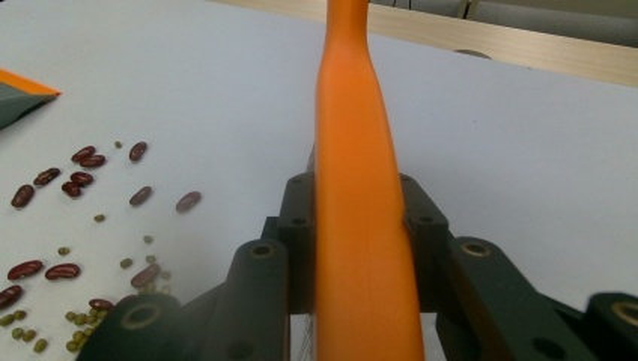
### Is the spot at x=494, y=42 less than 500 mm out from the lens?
Yep.

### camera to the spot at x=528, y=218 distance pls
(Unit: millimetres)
184 mm.

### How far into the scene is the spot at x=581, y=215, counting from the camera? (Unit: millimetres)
184 mm.

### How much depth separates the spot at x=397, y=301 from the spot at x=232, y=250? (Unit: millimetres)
112 mm.

